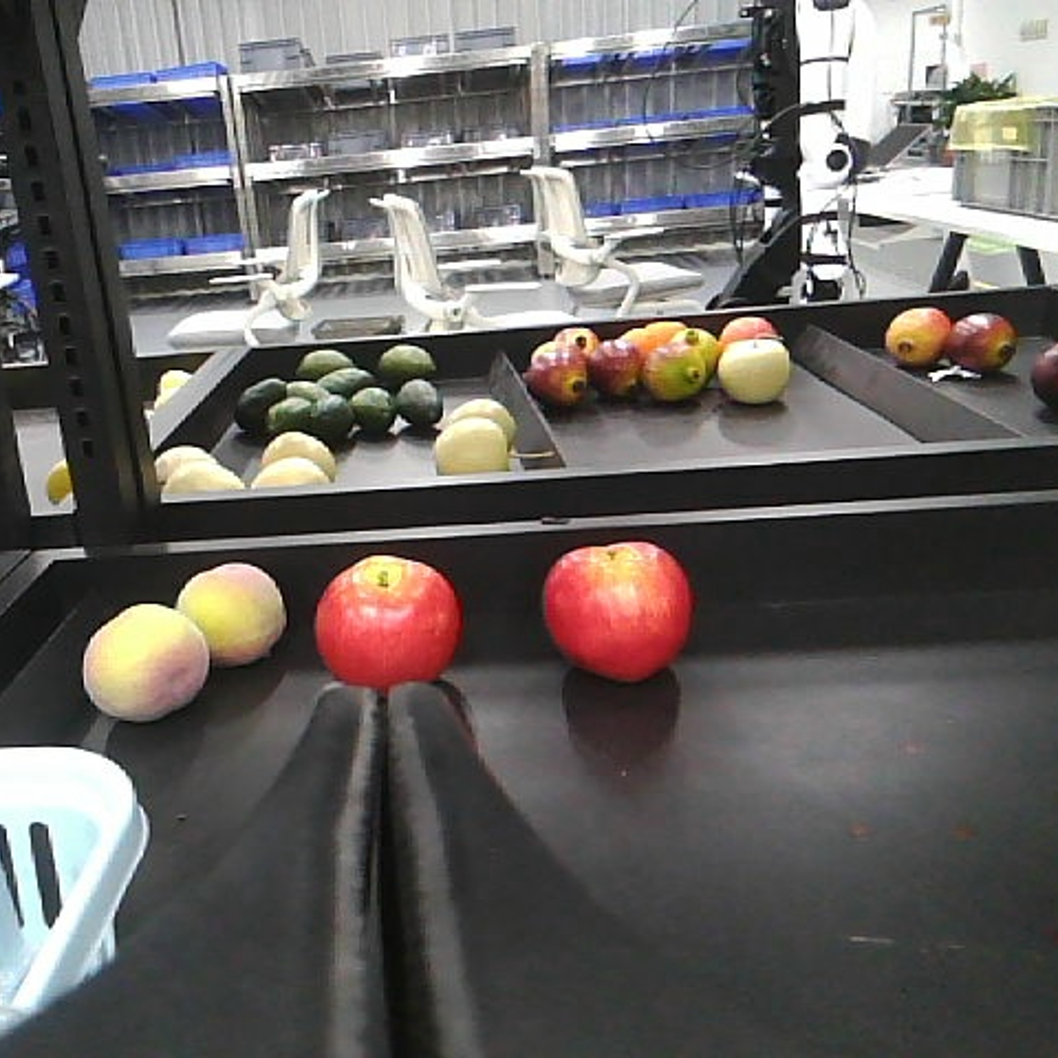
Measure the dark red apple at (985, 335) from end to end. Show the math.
Real size ≈ 6.7 cm
Edge pixels: (969, 368), (995, 317)
Size in pixels = √((995 − 969)² + (368 − 317)²) = 57 px
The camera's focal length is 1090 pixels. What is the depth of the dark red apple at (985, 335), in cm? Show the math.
Distance = focal length × real size / size in pixels = 1090 × 6.7 / 57 = 128.1 cm
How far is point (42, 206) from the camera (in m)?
0.805
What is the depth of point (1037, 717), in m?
0.643
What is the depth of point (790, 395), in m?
1.358
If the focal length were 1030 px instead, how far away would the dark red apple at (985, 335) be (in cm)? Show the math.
Distance = focal length × real size / size in pixels = 1030 × 6.7 / 57 = 121.1 cm
